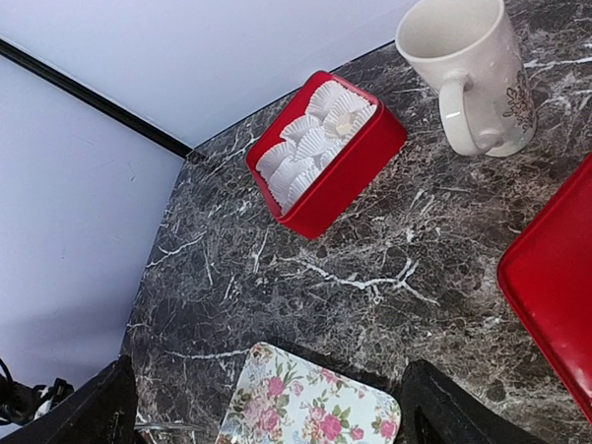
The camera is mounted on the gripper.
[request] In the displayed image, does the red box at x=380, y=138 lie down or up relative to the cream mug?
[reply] down
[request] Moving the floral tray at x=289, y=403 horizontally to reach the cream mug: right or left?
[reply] right
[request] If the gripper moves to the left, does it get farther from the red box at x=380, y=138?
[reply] yes
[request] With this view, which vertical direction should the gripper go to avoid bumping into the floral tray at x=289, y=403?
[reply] up
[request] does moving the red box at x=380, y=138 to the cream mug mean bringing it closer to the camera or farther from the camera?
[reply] closer
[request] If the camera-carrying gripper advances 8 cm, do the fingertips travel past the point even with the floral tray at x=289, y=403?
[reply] no
